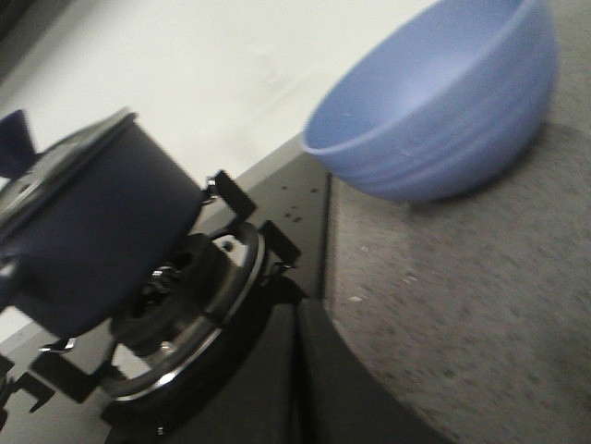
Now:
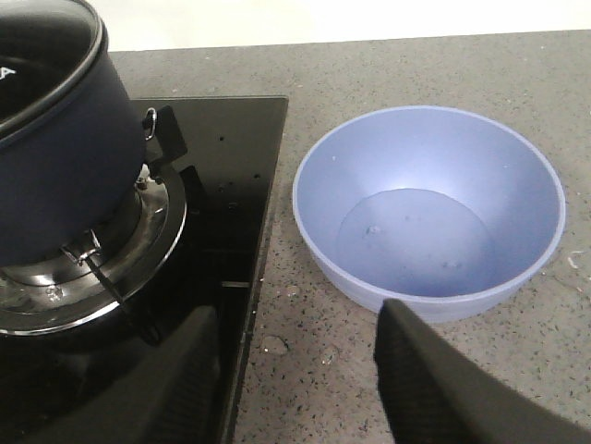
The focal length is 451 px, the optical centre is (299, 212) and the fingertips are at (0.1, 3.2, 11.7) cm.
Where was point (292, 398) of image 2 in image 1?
[382, 324]
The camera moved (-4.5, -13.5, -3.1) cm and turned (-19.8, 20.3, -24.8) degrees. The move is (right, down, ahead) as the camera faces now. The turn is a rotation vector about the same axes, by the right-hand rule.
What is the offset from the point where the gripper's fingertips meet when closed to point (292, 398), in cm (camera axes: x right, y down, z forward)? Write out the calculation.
Match in image 1: (382, 324)
Lens distortion: small
Without the rotation = (382, 324) rotated by (19.8, -20.3, 24.8) degrees = (203, 159)
Disparity in y = 159 - 398 = -239 px
Pixels from centre = 159 - 212 = -53 px
Depth = (focal length * move down - pixels from centre * move ahead) / disparity = (451 * (-13.5) - (-53) * (-3.1)) / (-239) = (-6088.5 - 164.3) / (-239) = -6252.8 / (-239) = 26.2 cm
Right of the camera = (x - centre x) * depth / focal length = (292 - 299) * 26.2 / 451 = -0.4 cm
Down from the camera = (y - centre y) * depth / focal length = (398 - 212) * 26.2 / 451 = 10.8 cm
Offset = (right, down, depth) - fingertips = (-0.4, 10.8, 26.2) - (0.1, 3.2, 11.7) = (-0.5, 7.6, 14.5) cm
Between the fingers? no
